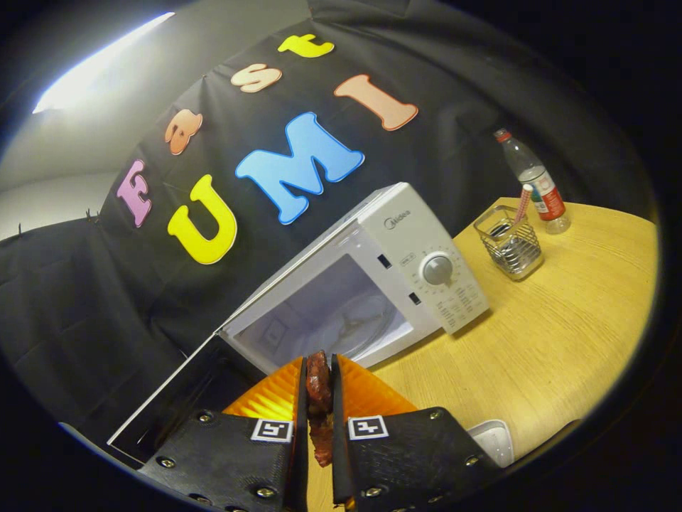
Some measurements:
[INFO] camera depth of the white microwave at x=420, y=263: 262 mm.
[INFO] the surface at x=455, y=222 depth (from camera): 651 mm.
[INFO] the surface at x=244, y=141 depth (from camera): 676 mm.
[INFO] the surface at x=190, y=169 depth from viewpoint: 711 mm.
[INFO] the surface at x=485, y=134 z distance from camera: 544 mm.
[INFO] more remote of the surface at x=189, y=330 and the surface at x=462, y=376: The surface at x=189, y=330.
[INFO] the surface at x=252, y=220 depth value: 722 mm.
